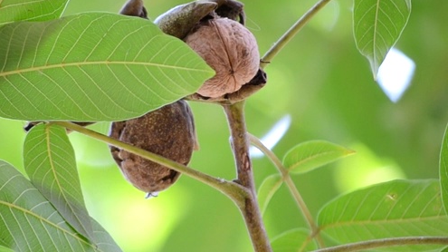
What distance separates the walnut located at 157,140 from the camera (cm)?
The walnut located at 157,140 sits about 46.3 centimetres away.
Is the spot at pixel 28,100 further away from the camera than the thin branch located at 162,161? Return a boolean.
false
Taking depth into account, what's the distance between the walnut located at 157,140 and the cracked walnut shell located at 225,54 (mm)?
I'd say 55 millimetres.
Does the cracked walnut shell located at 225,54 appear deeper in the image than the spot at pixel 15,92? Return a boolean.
true
